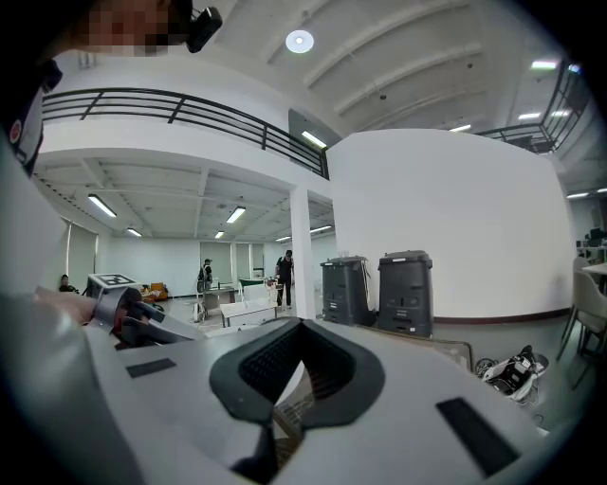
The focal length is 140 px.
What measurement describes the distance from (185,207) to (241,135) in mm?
2119

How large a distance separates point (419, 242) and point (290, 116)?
16.860ft

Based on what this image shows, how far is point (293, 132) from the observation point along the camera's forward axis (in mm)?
4367

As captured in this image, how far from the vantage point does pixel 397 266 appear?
127.2 centimetres

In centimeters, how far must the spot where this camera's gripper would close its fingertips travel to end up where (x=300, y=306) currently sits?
216.9

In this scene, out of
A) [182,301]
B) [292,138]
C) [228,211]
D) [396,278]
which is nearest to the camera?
[396,278]

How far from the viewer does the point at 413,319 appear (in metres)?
1.088

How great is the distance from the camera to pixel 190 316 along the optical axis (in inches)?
109.68

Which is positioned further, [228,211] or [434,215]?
[228,211]

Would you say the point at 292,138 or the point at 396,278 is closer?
the point at 396,278

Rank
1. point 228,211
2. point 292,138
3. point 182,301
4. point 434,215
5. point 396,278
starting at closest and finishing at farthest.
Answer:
1. point 396,278
2. point 434,215
3. point 292,138
4. point 228,211
5. point 182,301

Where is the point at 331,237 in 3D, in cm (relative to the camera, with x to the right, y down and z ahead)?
(102.9, -36.6, 511.3)

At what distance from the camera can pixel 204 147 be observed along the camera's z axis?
1289 millimetres

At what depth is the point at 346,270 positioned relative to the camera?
5.565ft

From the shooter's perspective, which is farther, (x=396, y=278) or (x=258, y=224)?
(x=258, y=224)

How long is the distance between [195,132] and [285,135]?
1721 millimetres

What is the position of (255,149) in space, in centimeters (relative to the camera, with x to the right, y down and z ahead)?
(-67.2, -139.6, 174.4)

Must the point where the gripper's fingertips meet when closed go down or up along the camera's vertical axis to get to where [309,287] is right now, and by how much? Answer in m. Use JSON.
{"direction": "down", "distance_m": 0.557}

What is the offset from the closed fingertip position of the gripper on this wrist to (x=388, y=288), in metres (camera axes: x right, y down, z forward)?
(0.895, 0.375, 1.229)

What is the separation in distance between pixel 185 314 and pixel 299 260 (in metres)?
3.402

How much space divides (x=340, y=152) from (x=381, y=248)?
6.992 ft

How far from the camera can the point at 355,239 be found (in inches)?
93.92

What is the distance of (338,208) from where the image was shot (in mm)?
2678

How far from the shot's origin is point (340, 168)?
8.599 feet

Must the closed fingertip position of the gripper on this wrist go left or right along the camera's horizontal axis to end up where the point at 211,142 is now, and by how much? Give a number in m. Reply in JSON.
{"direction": "left", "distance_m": 1.105}

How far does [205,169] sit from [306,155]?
2.219 meters

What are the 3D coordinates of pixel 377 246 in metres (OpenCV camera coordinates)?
(1.165, -0.010, 2.080)
